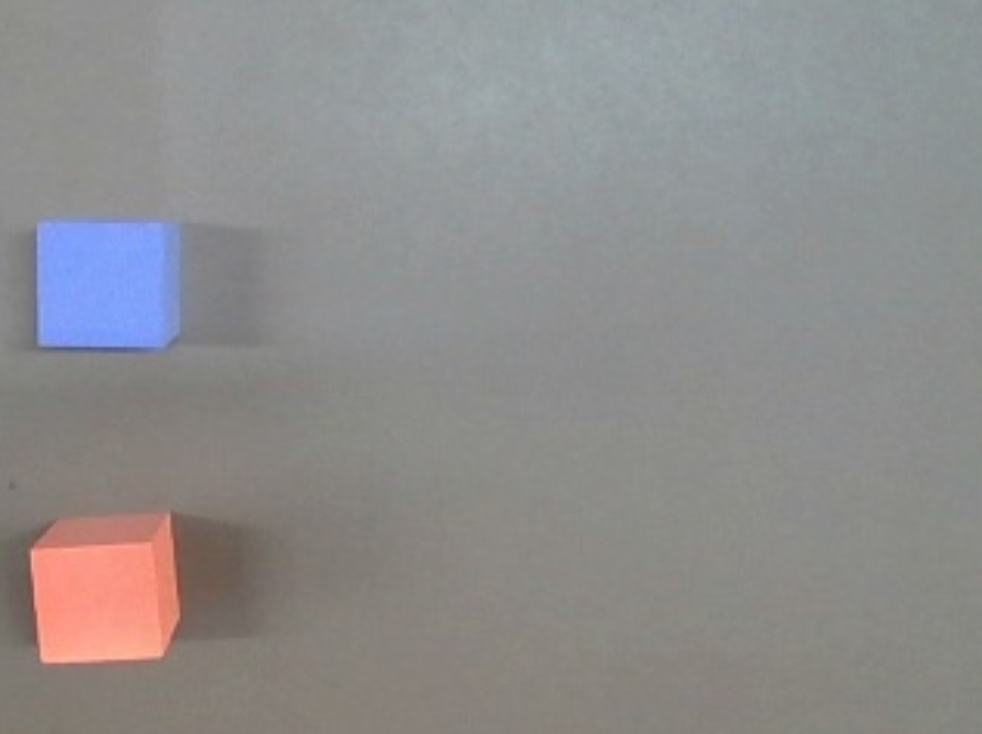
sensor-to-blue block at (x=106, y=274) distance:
56.9 cm
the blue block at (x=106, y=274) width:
6.6 cm
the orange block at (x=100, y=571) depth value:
60.2 cm
